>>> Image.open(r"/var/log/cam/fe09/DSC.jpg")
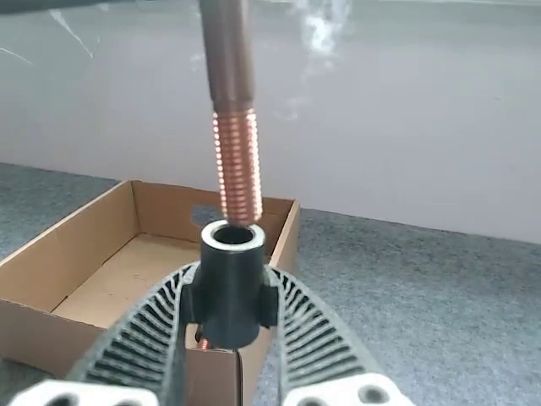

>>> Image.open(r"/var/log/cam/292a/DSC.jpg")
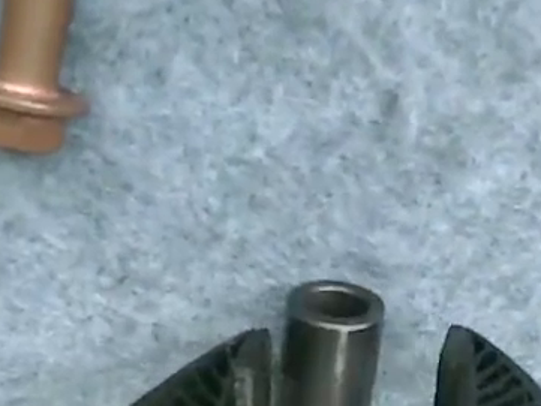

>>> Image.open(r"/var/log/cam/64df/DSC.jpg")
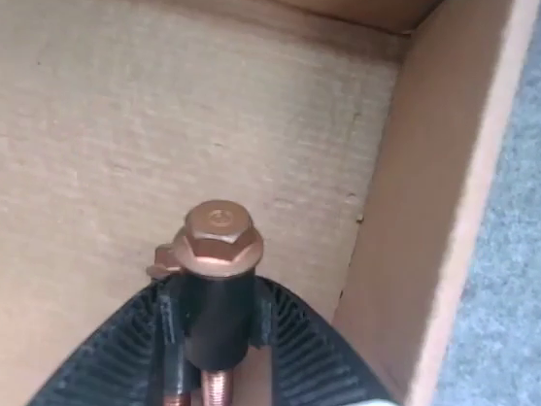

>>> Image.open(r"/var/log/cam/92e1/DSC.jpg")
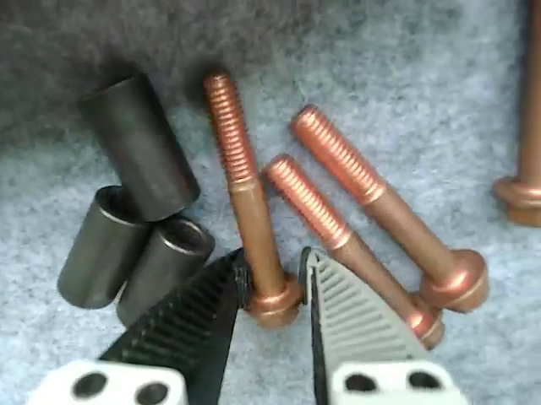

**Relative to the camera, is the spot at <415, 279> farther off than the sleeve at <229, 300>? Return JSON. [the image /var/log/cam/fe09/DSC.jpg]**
{"value": true}

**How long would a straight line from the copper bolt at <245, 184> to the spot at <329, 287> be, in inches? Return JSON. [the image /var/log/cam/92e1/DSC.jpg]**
{"value_in": 1.4}

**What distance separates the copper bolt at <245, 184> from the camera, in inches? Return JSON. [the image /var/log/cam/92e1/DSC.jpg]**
{"value_in": 3.7}

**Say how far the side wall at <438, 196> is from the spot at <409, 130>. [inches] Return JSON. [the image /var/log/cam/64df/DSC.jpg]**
{"value_in": 1.4}

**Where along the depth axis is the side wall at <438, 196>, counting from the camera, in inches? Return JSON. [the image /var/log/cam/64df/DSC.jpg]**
{"value_in": 3.8}

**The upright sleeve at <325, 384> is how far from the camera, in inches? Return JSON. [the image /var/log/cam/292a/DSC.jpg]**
{"value_in": 4.3}

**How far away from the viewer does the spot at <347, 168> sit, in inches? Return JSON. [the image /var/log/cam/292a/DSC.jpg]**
{"value_in": 4.7}

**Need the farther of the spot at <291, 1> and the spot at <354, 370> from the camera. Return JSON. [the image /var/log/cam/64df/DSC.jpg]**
{"value": "spot at <291, 1>"}

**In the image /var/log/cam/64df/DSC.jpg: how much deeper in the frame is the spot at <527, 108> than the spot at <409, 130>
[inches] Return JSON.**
{"value_in": 1.0}

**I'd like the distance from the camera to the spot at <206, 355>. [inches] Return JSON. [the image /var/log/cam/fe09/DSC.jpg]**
{"value_in": 8.5}

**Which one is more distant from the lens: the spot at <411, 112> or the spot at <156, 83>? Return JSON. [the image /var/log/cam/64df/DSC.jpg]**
{"value": "spot at <156, 83>"}

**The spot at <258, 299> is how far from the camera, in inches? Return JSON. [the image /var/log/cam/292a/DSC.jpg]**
{"value_in": 5.1}

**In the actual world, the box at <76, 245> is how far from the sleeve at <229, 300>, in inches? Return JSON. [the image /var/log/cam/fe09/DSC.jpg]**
{"value_in": 10.9}

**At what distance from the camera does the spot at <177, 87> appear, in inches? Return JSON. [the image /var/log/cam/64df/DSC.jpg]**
{"value_in": 6.0}

